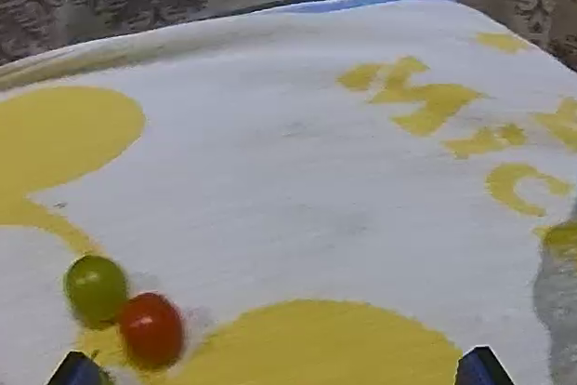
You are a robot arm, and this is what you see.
Query: To be horizontally centred in the wrist-camera photo, does the green fruit located at (96,283) need to move right or left?
a: right
b: left
Result: a
Query: which way must the red fruit located at (152,333) travel sideways to end up centred in the photo?
a: left
b: right
Result: b
Query: Does the red fruit located at (152,333) have a width smaller than 10 mm?
a: Yes
b: No
Result: b
